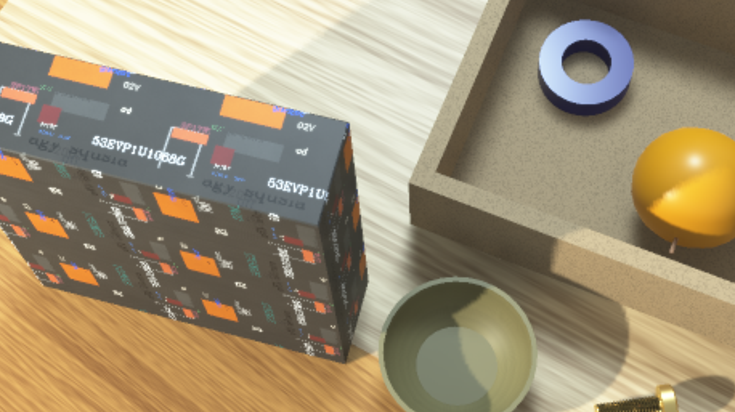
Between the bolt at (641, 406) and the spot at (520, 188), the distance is 160 millimeters.
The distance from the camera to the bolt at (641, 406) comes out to 991 millimeters.
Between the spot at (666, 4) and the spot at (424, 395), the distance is 296 millimeters.
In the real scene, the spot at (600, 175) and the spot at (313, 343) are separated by 219 millimeters, point to point.
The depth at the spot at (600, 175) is 1055 millimeters.
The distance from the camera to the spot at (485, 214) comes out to 977 millimeters.
